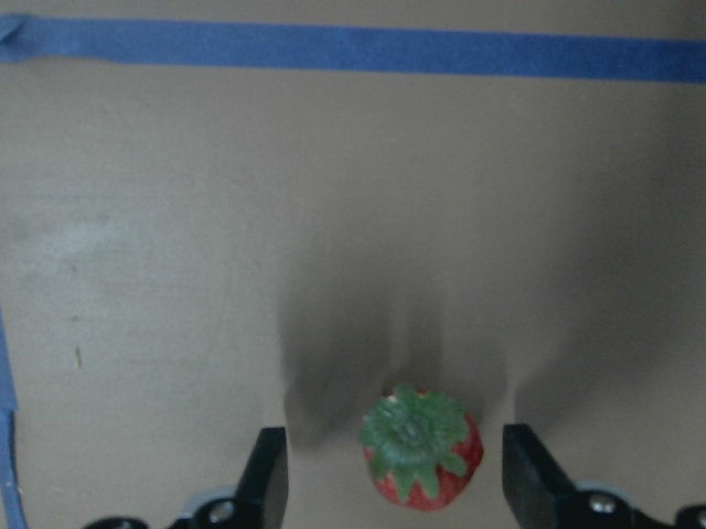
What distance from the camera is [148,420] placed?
0.509ft

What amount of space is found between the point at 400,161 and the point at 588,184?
51 millimetres

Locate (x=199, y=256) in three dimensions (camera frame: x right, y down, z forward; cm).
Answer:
(-4.3, -0.3, 14.1)

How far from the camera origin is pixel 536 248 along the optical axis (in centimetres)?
14.3

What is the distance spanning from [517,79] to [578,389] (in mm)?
93

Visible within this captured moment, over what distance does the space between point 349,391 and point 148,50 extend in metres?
0.107

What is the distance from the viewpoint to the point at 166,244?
140 mm

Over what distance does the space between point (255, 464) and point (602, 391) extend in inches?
4.14

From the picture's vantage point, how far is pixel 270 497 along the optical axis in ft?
0.413

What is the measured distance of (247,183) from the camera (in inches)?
5.34

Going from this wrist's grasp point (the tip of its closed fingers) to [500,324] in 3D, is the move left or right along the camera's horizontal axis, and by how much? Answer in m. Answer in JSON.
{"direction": "right", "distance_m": 0.030}

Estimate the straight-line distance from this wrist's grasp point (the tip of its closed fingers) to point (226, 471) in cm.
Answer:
5.3

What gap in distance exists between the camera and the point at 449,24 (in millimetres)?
126

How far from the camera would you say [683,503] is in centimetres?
16.9

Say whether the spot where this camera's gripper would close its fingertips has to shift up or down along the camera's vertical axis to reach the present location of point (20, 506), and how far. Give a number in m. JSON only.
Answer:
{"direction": "down", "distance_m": 0.020}

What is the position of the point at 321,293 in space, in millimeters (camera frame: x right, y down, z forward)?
(-9, 8, 145)

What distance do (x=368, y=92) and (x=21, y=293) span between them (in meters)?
0.111

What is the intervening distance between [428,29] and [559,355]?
99 mm

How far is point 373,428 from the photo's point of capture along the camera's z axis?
0.446 feet

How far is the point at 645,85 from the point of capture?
0.131 meters

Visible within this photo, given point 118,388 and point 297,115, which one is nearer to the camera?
point 297,115

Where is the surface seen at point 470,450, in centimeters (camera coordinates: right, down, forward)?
(3.0, 4.7, 13.2)

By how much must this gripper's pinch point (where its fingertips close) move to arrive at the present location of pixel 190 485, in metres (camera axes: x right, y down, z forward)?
(-0.064, 0.012, 0.002)
